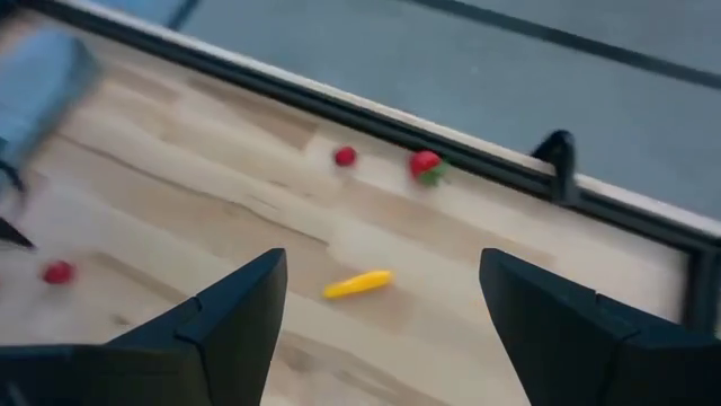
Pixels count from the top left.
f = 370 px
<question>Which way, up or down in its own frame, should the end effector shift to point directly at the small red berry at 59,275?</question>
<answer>Move down.</answer>
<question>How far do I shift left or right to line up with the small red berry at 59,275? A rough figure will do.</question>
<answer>Estimate: 30 centimeters to the left.</answer>
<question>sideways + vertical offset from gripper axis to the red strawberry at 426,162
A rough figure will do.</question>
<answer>Move 6 centimeters to the right and 4 centimeters down.</answer>
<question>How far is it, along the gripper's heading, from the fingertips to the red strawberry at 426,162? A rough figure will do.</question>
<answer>Looks like 26 centimeters.</answer>
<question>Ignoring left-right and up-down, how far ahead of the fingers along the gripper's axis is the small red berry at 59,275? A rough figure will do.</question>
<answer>Something like 21 centimeters.</answer>
